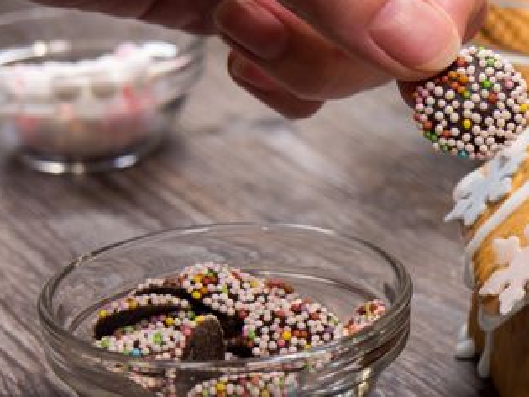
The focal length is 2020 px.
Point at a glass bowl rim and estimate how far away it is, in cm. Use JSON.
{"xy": [235, 364], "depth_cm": 46.9}
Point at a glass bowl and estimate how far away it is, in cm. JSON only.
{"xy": [173, 386], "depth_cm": 47.2}
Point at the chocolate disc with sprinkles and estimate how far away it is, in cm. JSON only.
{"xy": [472, 105], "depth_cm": 48.6}
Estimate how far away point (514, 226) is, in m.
0.49
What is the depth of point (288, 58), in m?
0.57
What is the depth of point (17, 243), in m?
0.63
